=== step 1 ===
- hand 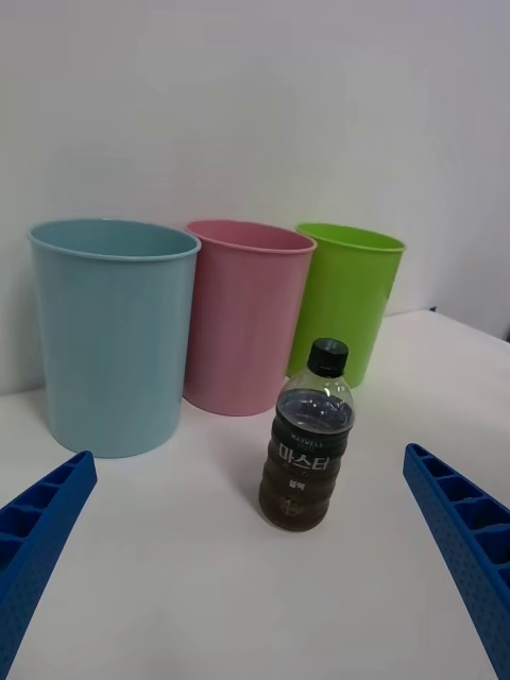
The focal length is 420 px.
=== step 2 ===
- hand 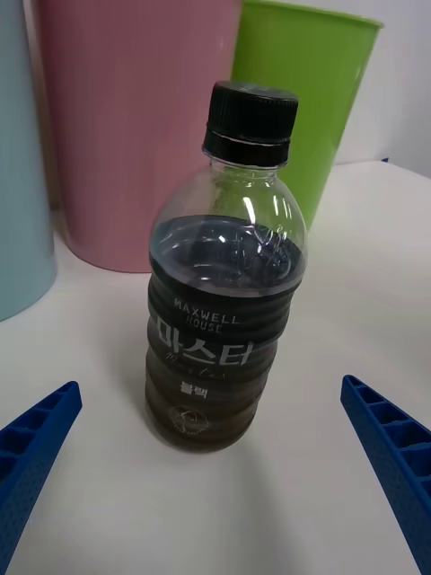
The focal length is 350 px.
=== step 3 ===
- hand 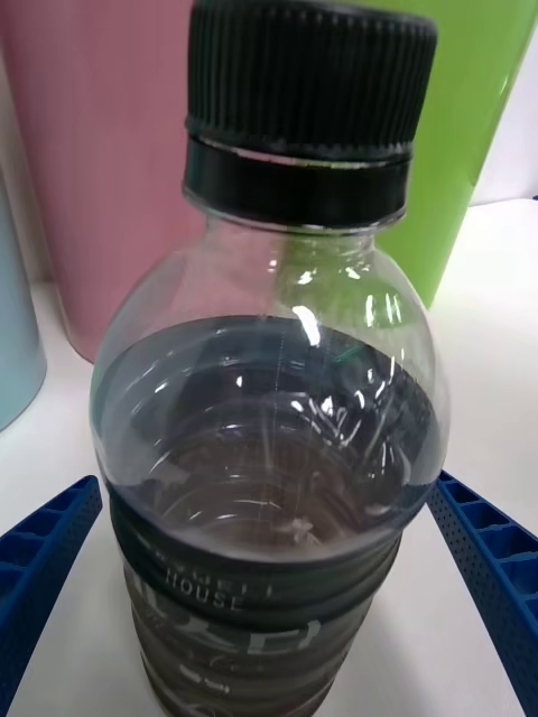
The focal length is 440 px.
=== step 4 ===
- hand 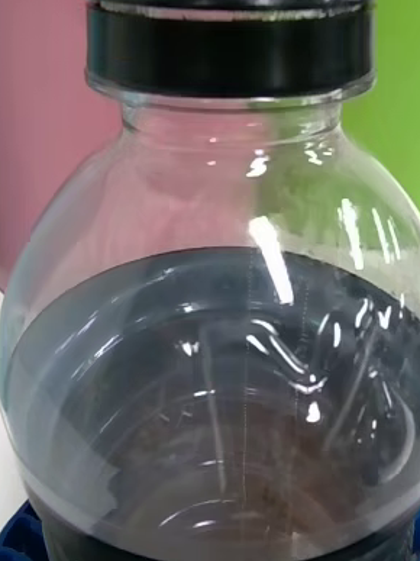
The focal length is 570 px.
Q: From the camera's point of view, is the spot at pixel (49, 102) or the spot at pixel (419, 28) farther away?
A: The spot at pixel (419, 28).
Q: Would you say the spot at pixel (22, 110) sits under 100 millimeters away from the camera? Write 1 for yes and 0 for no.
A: 0
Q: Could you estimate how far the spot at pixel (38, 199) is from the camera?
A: Approximately 248 millimeters.
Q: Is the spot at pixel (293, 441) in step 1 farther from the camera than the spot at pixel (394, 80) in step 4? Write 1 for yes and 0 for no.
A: 1
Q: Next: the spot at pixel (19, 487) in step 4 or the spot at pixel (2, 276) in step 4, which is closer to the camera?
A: The spot at pixel (19, 487) in step 4.
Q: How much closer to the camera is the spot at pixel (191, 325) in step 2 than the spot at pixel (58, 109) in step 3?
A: 47 millimeters.
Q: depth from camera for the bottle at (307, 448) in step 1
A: Approximately 346 millimeters.
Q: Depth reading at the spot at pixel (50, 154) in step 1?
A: Approximately 438 millimeters.
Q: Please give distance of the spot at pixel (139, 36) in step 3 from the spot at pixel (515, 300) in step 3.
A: Approximately 377 millimeters.
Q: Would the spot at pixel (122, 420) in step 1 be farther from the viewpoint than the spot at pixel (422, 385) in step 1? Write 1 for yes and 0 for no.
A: 0
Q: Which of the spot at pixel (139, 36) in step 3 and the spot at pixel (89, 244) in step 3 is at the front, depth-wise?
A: The spot at pixel (139, 36) in step 3.
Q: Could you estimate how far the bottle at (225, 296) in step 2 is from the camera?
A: Approximately 130 millimeters.
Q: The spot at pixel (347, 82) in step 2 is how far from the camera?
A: Approximately 331 millimeters.
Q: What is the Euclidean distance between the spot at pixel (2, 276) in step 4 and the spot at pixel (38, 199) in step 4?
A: Approximately 63 millimeters.
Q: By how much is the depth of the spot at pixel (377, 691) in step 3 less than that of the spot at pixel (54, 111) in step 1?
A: 274 millimeters.
